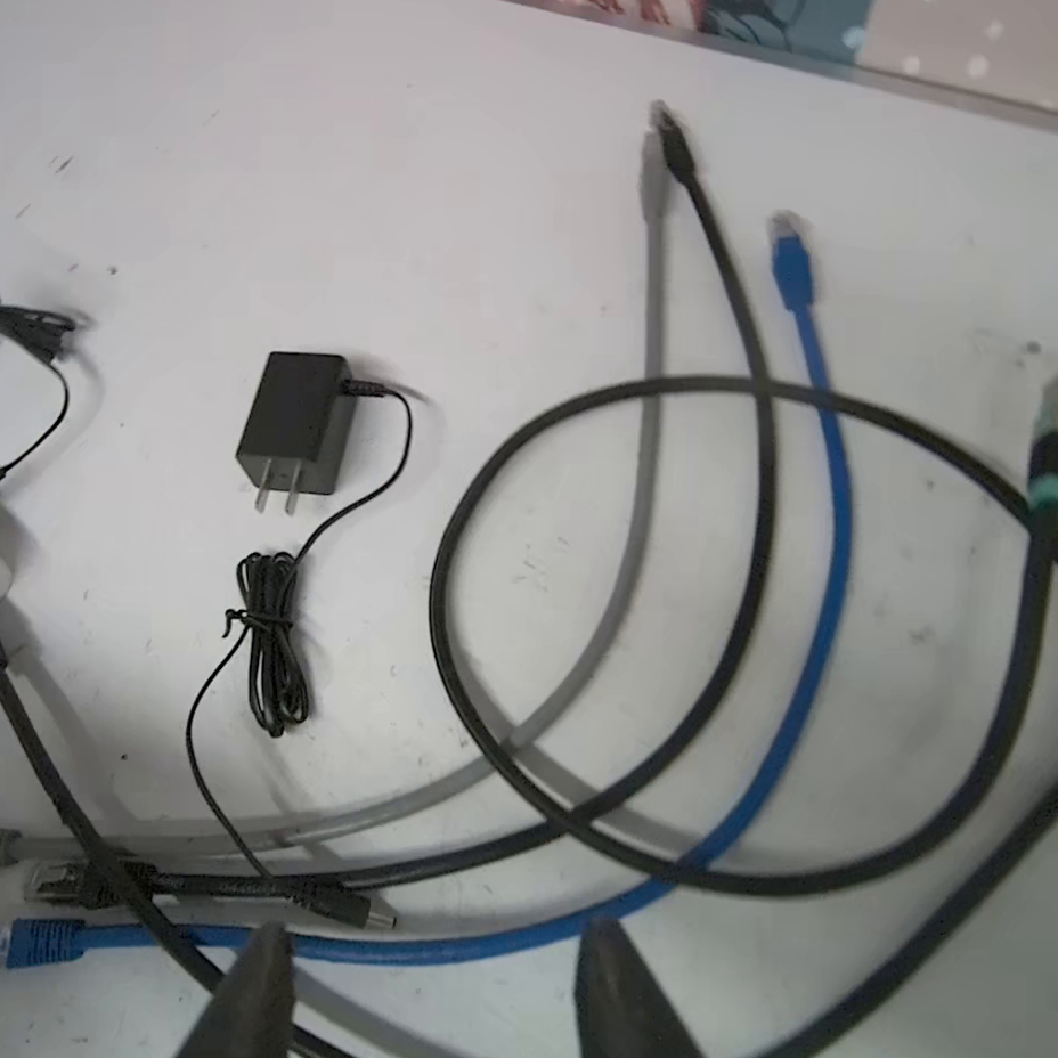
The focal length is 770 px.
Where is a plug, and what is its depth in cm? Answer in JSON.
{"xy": [295, 434], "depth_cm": 29.9}
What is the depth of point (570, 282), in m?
0.346
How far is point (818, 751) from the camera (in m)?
0.243
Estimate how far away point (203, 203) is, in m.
0.412
